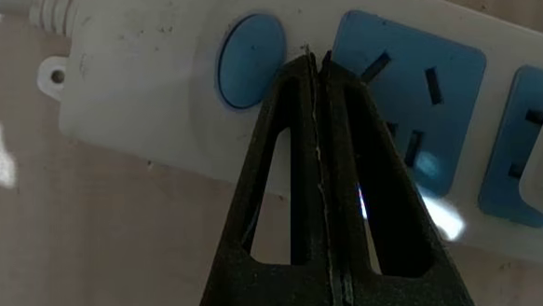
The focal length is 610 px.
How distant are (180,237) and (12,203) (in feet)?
0.138

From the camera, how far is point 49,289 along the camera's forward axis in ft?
0.507

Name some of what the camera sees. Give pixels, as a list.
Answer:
- power strip [165,33]
- blue button [251,59]

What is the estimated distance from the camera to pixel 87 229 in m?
0.153

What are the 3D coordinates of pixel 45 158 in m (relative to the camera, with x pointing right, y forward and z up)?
(-0.054, 0.146, -0.001)

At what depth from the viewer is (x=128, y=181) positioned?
152 mm

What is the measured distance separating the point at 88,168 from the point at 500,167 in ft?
0.342

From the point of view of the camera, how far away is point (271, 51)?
0.458 ft

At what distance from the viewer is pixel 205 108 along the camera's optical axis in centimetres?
13.6

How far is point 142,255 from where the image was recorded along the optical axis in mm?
158

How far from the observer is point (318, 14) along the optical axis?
14.1 centimetres

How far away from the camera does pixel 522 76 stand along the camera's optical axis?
15.2cm

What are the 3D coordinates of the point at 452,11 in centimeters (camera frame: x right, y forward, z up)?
(4.5, 14.9, 3.5)
